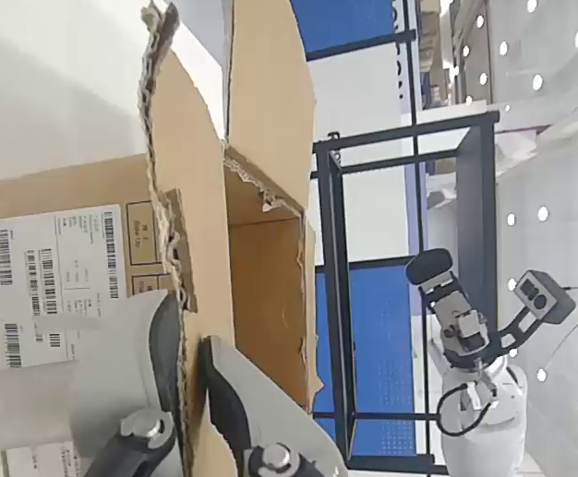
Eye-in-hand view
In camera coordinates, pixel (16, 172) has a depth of 29.3 centimeters.
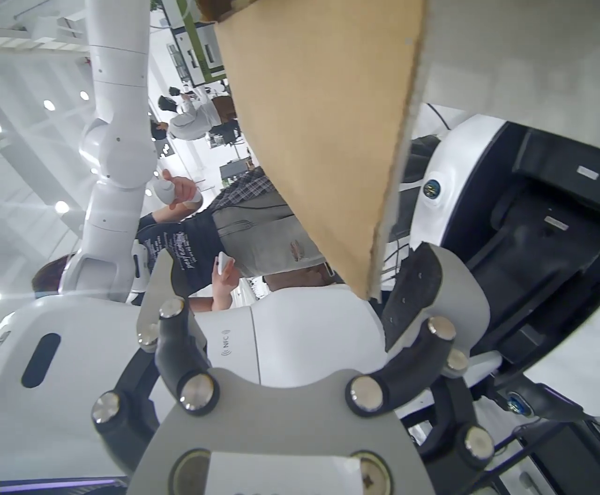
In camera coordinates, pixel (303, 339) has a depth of 31.8 centimeters.
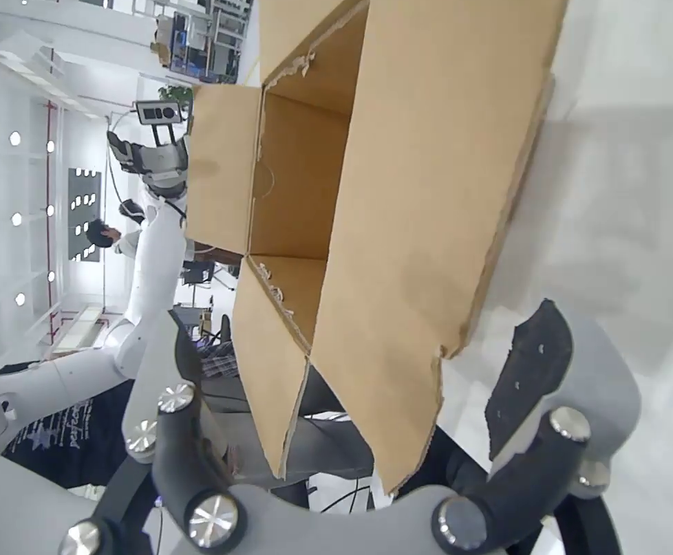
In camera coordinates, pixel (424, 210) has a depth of 14.9 centimeters.
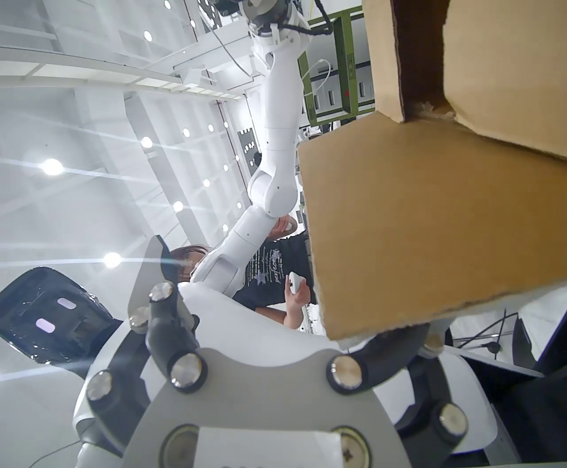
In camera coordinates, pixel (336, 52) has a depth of 139.0 centimeters.
